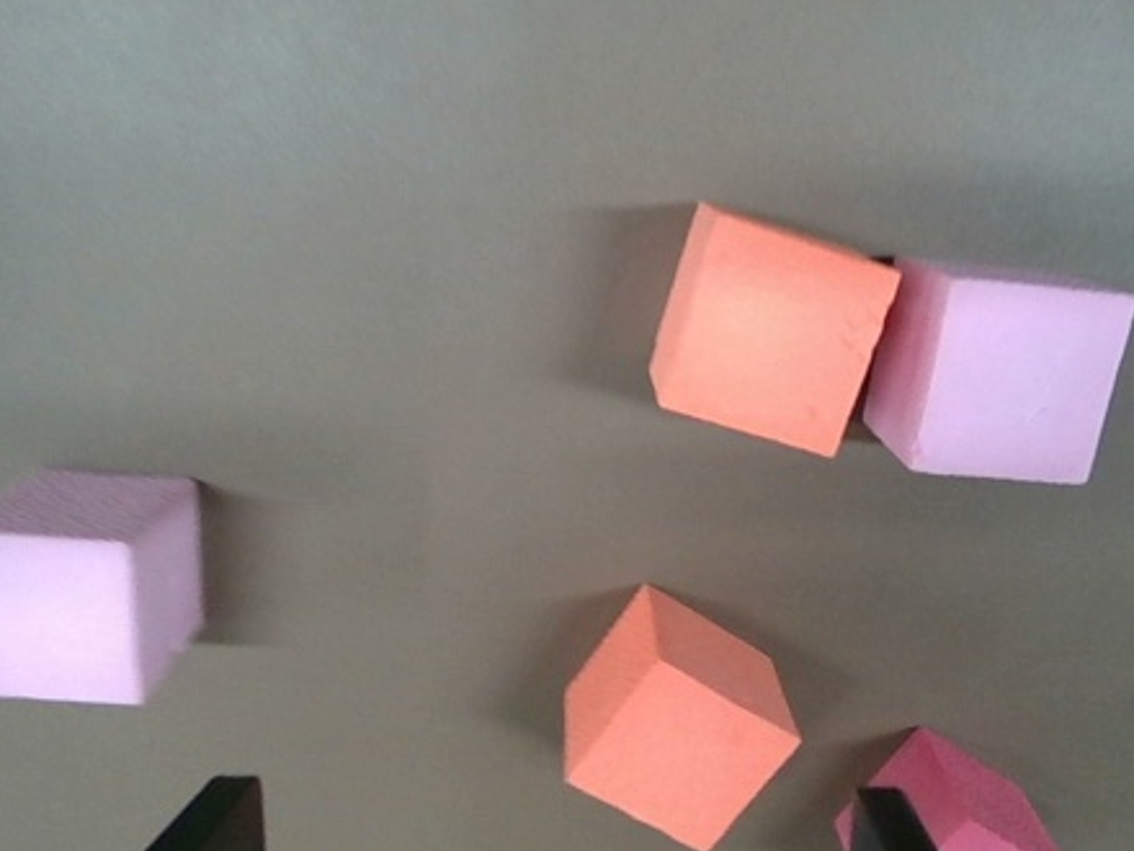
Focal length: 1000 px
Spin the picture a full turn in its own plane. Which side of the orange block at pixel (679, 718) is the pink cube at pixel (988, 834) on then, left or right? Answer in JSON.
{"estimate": "right"}
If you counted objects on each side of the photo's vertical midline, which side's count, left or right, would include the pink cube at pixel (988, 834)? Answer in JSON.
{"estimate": "right"}
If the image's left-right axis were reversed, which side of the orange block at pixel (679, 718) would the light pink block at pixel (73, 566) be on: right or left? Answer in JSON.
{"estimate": "right"}
